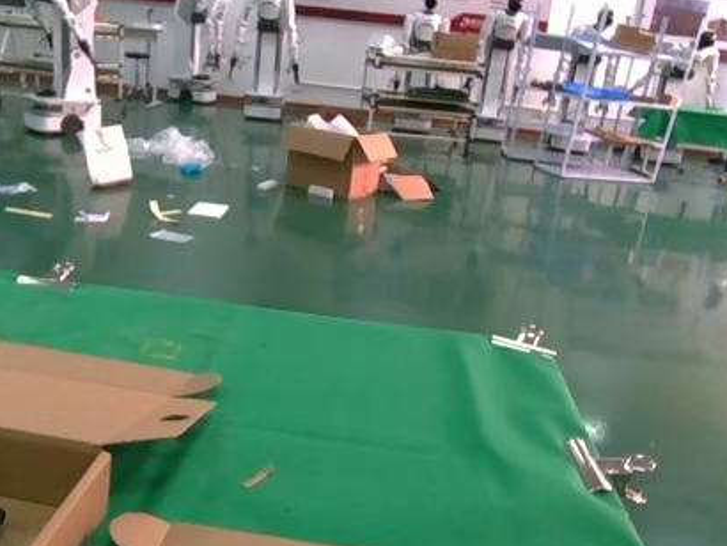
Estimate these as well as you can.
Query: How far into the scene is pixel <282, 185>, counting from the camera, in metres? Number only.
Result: 4.800
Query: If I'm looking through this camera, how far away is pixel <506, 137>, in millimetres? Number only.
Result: 6698
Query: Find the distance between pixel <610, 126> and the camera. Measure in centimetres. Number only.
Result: 654.2
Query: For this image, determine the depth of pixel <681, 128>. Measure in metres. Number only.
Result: 5.902
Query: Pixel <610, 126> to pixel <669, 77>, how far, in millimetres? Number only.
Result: 626
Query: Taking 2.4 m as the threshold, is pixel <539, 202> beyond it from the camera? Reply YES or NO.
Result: YES.
